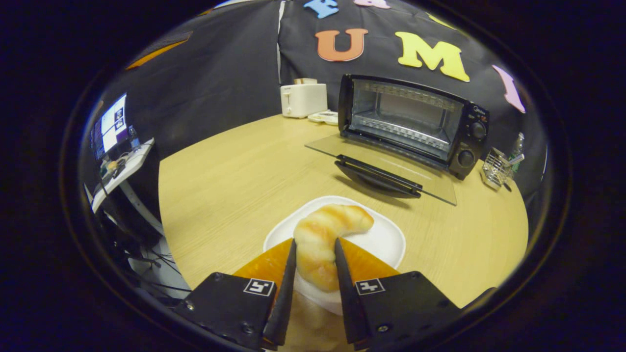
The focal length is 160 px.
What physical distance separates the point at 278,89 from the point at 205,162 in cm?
63.9

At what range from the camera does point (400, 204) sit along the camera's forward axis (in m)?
0.210

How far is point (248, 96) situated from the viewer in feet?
2.371

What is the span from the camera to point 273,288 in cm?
5.9

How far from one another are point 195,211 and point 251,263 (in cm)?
20.1

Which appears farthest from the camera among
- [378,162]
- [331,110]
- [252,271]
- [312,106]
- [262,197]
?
[331,110]

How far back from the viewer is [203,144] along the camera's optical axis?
0.517m

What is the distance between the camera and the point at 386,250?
14.2 cm

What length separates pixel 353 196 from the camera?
235 millimetres

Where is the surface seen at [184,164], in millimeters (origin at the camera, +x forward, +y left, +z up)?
(372, 406, 45)

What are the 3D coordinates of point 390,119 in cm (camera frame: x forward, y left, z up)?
(45.4, -26.0, 22.0)

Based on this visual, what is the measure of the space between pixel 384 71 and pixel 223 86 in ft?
2.835

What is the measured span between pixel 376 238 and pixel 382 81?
361 millimetres

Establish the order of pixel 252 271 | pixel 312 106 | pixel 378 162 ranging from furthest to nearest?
pixel 312 106 → pixel 378 162 → pixel 252 271

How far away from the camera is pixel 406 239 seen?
0.510 ft

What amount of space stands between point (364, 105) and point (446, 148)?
0.279m

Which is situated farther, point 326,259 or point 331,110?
point 331,110

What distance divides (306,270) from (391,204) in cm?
16.8

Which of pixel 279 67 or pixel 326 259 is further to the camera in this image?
pixel 279 67

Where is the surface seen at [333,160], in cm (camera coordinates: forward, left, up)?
(33.5, -4.5, 3.8)

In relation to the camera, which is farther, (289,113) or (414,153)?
(289,113)

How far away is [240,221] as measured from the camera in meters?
0.196

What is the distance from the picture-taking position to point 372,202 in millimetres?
220
